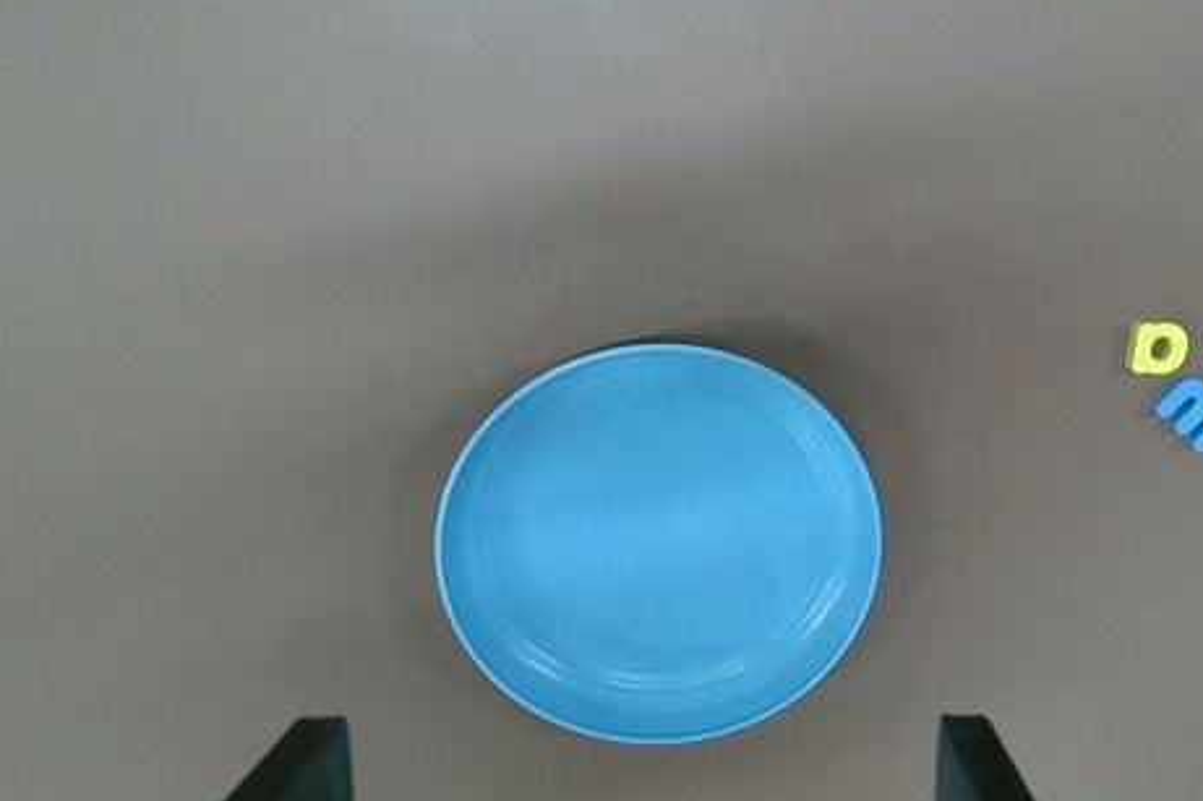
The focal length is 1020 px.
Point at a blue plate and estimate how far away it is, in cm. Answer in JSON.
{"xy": [658, 528], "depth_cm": 46.7}
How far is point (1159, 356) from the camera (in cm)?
46.4
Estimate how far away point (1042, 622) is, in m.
0.501
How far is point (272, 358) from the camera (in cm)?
43.6
